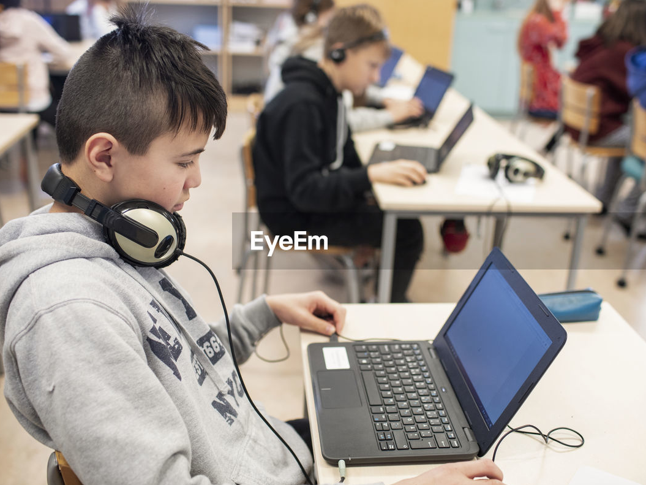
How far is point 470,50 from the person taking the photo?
547cm

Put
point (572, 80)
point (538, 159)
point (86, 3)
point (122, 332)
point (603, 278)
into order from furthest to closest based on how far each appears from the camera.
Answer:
point (86, 3) > point (572, 80) > point (603, 278) > point (538, 159) > point (122, 332)

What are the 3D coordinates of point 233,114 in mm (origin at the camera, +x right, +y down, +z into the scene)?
(-736, -1057, 5221)

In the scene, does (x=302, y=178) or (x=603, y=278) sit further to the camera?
(x=603, y=278)

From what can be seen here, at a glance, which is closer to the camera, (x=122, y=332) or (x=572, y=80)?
(x=122, y=332)

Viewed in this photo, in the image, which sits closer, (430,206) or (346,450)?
(346,450)

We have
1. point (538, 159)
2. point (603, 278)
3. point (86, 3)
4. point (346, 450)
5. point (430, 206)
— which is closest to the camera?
point (346, 450)

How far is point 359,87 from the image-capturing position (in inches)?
83.1

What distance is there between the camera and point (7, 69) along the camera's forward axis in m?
3.01

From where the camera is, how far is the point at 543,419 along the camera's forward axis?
0.86 metres

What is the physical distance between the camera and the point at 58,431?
0.63 m

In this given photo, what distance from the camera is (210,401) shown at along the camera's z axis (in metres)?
0.85

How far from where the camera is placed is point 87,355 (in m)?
0.63

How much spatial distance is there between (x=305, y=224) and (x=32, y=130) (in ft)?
9.49

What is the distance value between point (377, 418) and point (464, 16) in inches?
202

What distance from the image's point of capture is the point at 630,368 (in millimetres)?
975

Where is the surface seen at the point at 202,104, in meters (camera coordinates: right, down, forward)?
(-0.15, -0.17, 0.78)

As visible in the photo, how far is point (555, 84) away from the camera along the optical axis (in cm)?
394

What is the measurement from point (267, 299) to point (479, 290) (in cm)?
38

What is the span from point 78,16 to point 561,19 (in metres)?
3.39

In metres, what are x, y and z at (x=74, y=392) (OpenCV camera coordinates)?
(-0.24, 0.14, 0.62)

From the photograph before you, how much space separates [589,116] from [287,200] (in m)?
1.86

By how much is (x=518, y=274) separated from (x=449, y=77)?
1.88 m
